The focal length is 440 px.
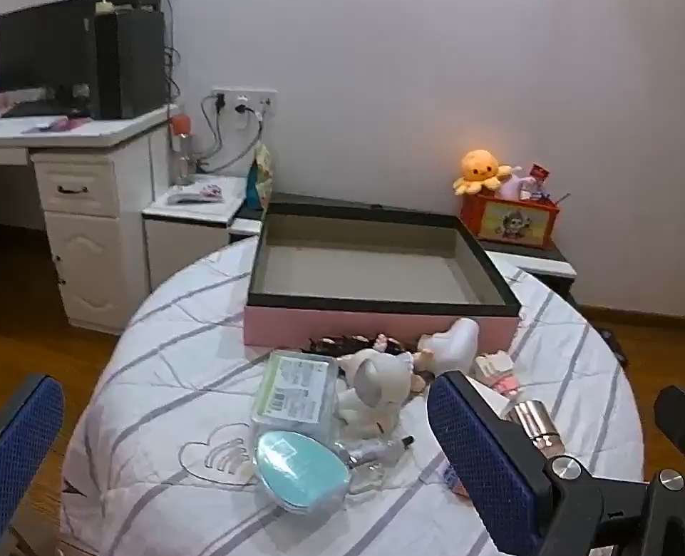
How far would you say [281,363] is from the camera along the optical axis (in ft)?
1.182

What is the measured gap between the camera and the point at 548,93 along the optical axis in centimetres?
142.6

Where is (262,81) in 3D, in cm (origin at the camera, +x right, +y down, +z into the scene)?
(-26.6, -70.8, 145.7)

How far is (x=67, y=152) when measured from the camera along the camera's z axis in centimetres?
105.1

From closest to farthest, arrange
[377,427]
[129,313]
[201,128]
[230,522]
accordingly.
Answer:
[230,522] < [377,427] < [129,313] < [201,128]

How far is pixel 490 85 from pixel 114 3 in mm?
1323

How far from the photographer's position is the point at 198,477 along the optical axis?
11.02 inches

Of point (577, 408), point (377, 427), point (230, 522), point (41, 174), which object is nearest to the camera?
point (230, 522)

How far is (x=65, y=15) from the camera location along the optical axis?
1.163 m

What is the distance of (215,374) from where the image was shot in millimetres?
374

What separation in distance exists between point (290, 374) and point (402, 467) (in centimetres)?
11.8

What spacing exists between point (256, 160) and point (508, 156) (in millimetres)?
946

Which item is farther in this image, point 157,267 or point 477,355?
point 157,267

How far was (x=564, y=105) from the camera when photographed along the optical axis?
144.1 cm

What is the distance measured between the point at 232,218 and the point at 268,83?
529 mm

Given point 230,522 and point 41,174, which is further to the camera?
point 41,174

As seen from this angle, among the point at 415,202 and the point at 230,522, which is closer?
the point at 230,522

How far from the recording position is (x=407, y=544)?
0.257 m

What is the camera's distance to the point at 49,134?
1036 millimetres

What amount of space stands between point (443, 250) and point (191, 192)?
42.51 inches

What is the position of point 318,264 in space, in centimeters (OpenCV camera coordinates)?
(-3.1, -1.7, 56.9)

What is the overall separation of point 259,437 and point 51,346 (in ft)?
4.478

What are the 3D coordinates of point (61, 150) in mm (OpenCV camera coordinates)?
(-805, -373, 1049)
